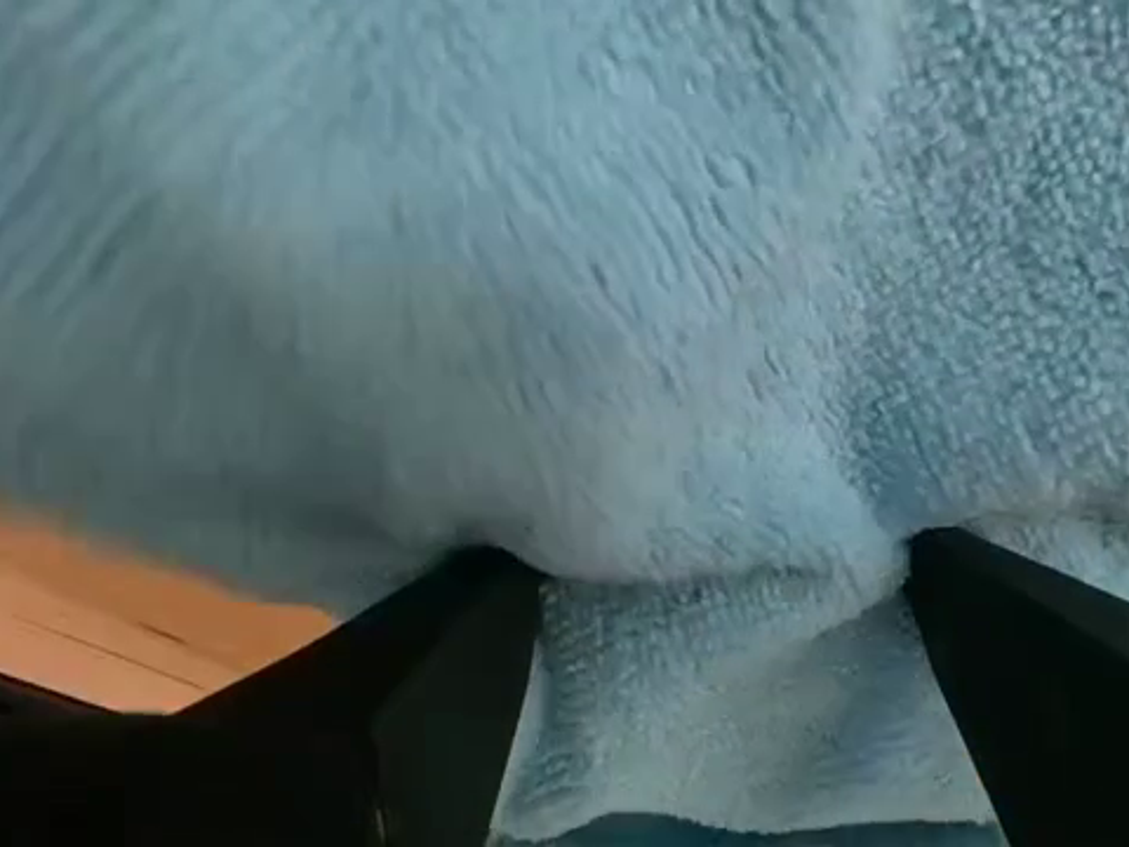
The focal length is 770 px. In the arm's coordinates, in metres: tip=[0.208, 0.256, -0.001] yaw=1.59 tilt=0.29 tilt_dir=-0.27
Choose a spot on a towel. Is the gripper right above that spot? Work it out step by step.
Towel: at (676, 292)
Going straight down, the gripper lands at: (739, 552)
Gap right in the image ≈ -0.008 m
Gap up in the image ≈ 0.045 m
Image right, in the arm's axes = (cos(yaw), sin(yaw)) = (cos(1.59), sin(1.59)) = (-0.019, 1.000)
Image up, in the arm's axes = (-sin(yaw), cos(yaw)) = (-1.000, -0.019)
Move = gap right * image right + gap up * image up = -0.008 * (-0.019, 1.000) + 0.045 * (-1.000, -0.019) = (-0.045, -0.009) m
Target = tip + move = (0.208, 0.256) + (-0.045, -0.009) = (0.163, 0.247) m
Length of the move = sqrt((-0.045)^2 + (-0.009)^2) = 0.046 m
Lined up (within 0.02 m)? 0.046 >= 0.02, so no
